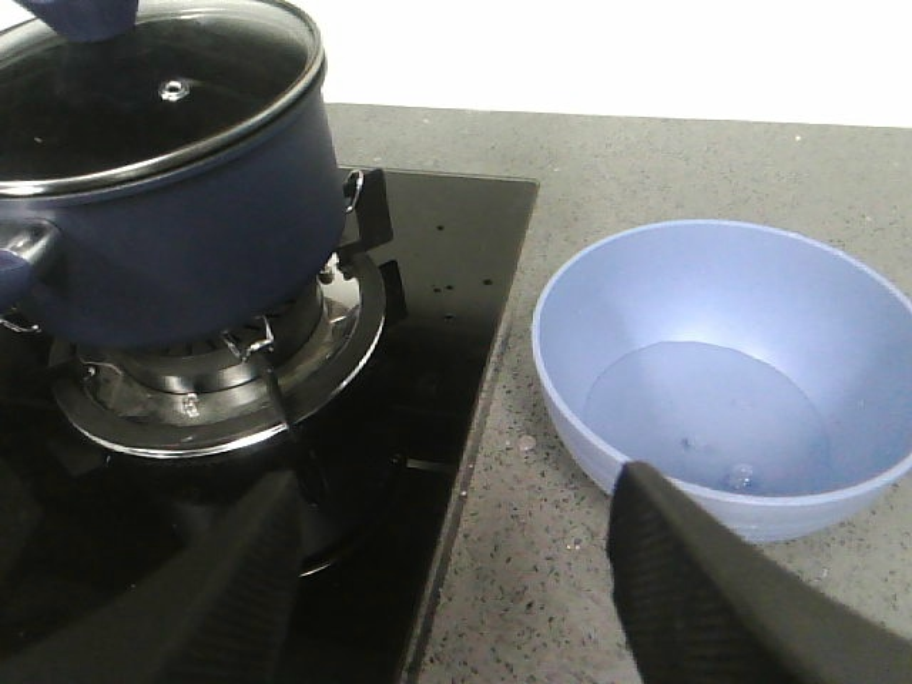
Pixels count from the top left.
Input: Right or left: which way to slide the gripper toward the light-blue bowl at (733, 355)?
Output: Right.
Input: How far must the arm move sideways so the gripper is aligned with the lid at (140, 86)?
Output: Left 122 millimeters.
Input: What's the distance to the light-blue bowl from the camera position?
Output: 340 millimeters.
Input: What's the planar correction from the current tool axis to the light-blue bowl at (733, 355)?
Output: Right 134 millimeters; down 61 millimeters.
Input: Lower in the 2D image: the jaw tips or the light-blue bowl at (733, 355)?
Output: The jaw tips.
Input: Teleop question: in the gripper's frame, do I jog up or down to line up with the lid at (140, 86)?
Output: Up.
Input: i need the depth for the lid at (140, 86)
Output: 271 millimeters.
